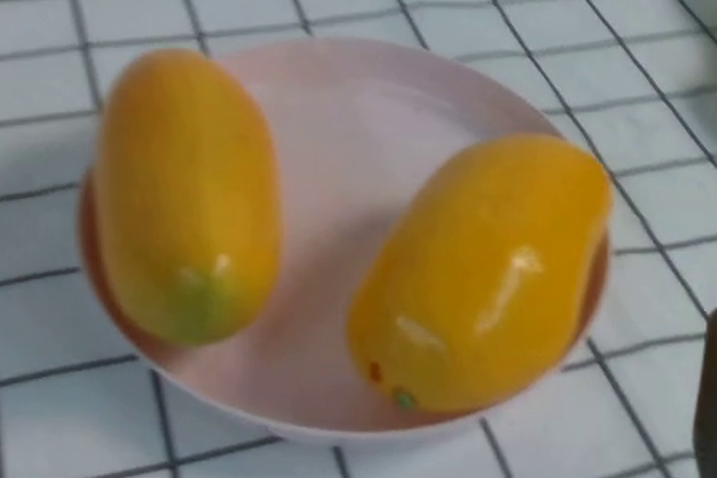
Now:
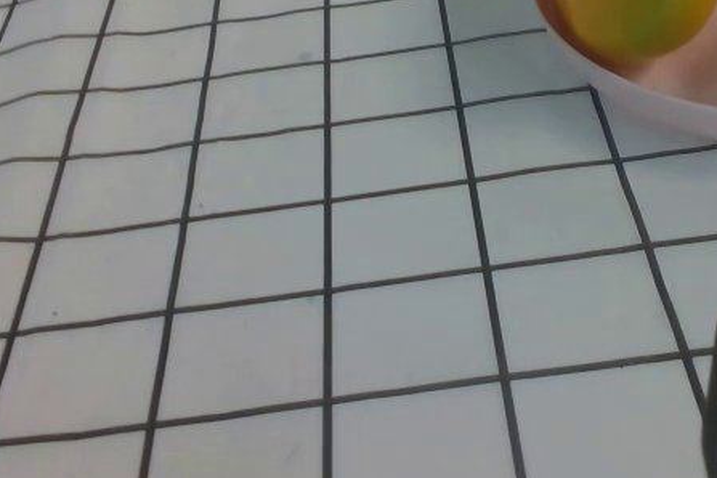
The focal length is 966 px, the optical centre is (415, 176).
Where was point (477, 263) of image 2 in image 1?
out of view
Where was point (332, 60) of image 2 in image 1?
out of view
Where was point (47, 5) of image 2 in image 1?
out of view
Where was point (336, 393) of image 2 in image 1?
out of view
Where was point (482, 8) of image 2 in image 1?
[27, 231]
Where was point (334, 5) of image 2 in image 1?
out of view
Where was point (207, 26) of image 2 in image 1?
out of view
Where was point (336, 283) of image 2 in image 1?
out of view
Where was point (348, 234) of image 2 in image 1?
out of view
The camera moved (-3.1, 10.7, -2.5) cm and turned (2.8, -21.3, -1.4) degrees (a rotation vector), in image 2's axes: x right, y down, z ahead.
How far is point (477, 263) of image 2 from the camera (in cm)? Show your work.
Same point in image 1: out of view, so can't triangulate
Depth ≈ 29.9 cm
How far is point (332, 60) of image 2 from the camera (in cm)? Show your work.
Same point in image 1: out of view, so can't triangulate
Depth ≈ 39.5 cm
